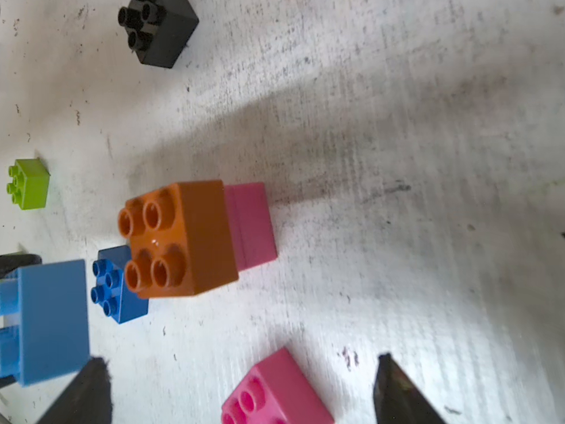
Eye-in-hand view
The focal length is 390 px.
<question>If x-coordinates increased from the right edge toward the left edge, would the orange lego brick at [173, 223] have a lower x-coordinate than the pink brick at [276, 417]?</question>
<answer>no</answer>
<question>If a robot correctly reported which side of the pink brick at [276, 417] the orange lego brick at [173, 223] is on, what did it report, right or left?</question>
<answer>left</answer>
